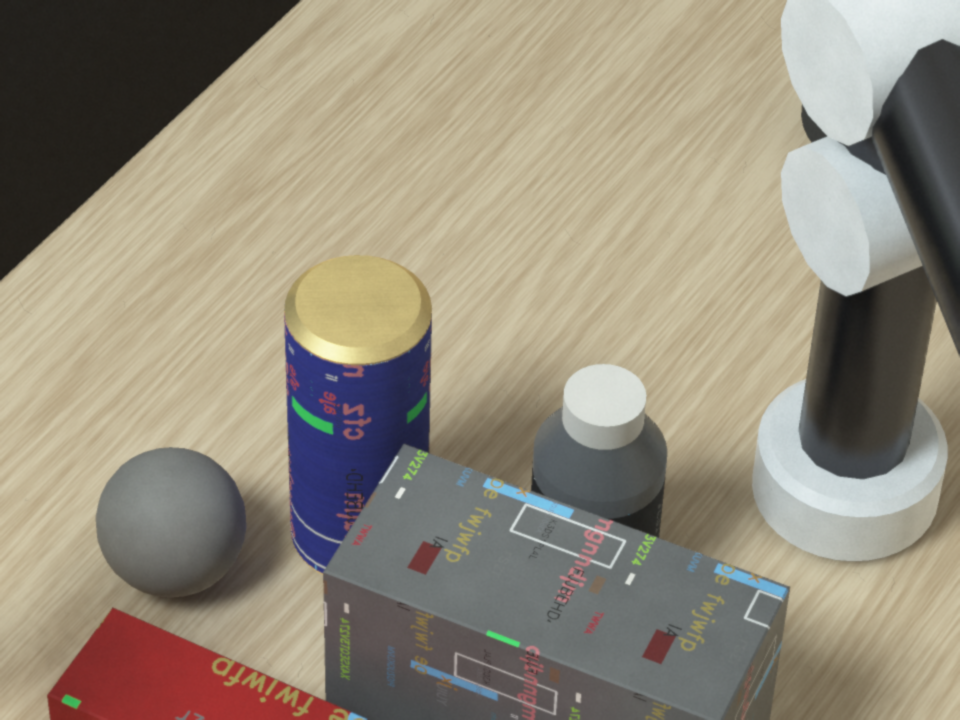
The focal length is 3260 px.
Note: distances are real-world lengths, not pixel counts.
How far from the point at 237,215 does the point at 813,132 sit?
251mm

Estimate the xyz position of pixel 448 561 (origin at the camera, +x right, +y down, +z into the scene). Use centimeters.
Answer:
(-1.1, 7.0, 113.9)

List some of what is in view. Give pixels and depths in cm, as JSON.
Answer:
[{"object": "can", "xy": [351, 390], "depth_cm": 116.2}]

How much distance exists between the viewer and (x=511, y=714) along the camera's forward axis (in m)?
1.146

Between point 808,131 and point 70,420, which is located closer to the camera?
point 70,420

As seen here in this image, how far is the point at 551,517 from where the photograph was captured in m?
1.153

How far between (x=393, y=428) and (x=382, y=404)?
0.016 meters

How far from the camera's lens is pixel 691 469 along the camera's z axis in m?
1.292

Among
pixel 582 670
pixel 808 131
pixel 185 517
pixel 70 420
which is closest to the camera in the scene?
pixel 582 670

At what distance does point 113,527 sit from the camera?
1211 millimetres

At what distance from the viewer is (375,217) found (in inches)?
54.36

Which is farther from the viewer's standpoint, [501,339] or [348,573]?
[501,339]

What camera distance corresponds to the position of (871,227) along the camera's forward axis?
3.693ft

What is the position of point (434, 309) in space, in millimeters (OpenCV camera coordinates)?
(-19, -21, 1346)

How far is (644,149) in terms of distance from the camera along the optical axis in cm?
141.2

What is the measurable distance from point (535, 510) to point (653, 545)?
44mm

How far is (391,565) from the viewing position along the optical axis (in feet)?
3.730

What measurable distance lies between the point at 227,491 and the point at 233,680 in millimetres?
81
